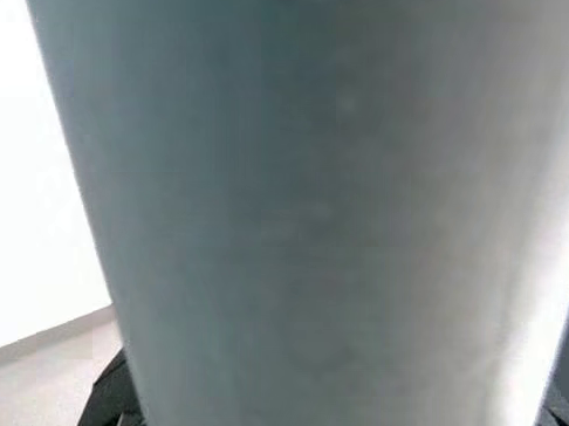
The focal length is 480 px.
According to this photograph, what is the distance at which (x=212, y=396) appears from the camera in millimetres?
55

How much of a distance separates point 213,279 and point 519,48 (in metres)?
0.034

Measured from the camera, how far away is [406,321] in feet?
0.158

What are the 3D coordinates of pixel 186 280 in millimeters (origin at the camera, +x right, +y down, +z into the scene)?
(-10, 7, 49)

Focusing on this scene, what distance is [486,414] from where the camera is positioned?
57 mm

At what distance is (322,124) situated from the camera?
0.134ft

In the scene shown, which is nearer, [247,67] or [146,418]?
[247,67]

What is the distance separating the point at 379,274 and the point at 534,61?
0.023 metres

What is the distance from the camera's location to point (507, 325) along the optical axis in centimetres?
5.2

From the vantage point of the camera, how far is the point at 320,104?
4.0 centimetres

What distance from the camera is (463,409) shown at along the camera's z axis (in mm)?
55

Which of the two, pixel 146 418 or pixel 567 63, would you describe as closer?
pixel 567 63

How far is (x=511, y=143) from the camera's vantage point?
0.043 m

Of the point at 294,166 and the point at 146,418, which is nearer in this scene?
the point at 294,166

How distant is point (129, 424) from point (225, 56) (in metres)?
0.051

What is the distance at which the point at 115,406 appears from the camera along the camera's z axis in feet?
0.213

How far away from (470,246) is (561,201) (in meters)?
0.010

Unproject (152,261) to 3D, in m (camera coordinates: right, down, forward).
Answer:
(-0.014, 0.005, 0.049)

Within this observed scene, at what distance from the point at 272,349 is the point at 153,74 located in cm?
3.0

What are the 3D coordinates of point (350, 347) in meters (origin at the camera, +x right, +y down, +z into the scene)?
(0.007, 0.014, 0.049)

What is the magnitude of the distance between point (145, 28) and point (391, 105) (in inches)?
0.86
